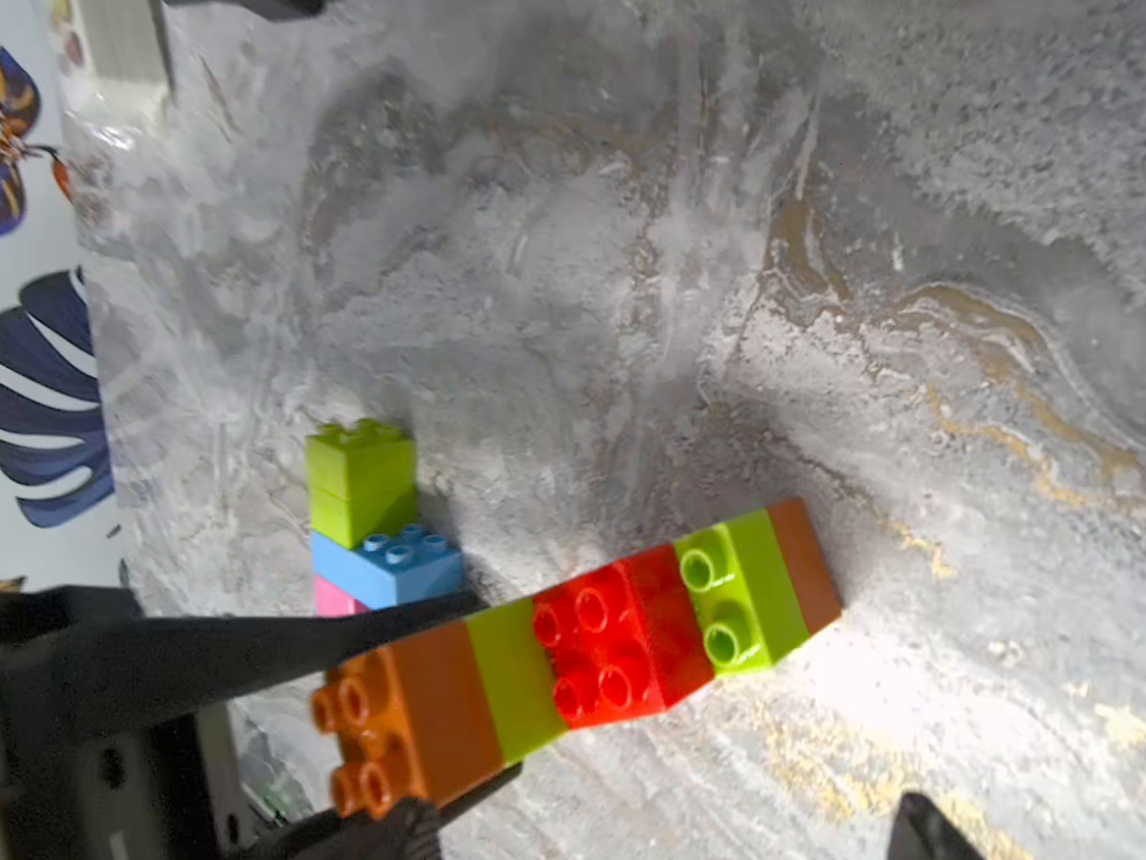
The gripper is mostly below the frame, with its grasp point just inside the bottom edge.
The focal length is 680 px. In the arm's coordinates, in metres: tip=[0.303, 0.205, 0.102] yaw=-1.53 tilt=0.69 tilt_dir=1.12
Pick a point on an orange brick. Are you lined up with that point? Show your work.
Orange brick: at (400, 704)
Going straight down, the gripper lands at: (896, 614)
Error right in the picture ~ -0.069 m
Error up in the picture ~ -0.005 m
Picture right, in the arm's axes = (cos(yaw), sin(yaw)) = (cos(-1.53), sin(-1.53)) = (0.041, -0.999)
Picture up, in the arm's axes = (-sin(yaw), cos(yaw)) = (0.999, 0.041)
Move = error right * picture right + error up * picture up = -0.069 * (0.041, -0.999) + (-0.005) * (0.999, 0.041) = (-0.008, 0.069) m
Target = tip + move = (0.303, 0.205) + (-0.008, 0.069) = (0.295, 0.274) m
Distance to move = sqrt((-0.008)**2 + 0.069**2) = 0.069 m
Lined up (within 0.02 m)? 0.069 >= 0.02, so no
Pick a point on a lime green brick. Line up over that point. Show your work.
Lime green brick: at (732, 573)
Going straight down, the gripper lands at: (896, 614)
Error right in the picture ~ -0.024 m
Error up in the picture ~ 0.016 m
Picture right, in the arm's axes = (cos(yaw), sin(yaw)) = (cos(-1.53), sin(-1.53)) = (0.041, -0.999)
Picture up, in the arm's axes = (-sin(yaw), cos(yaw)) = (0.999, 0.041)
Move = error right * picture right + error up * picture up = -0.024 * (0.041, -0.999) + 0.016 * (0.999, 0.041) = (0.015, 0.025) m
Target = tip + move = (0.303, 0.205) + (0.015, 0.025) = (0.318, 0.230) m
Distance to move = sqrt(0.015**2 + 0.025**2) = 0.029 m
Already lined up (within 0.02 m)? 0.029 >= 0.02, so no
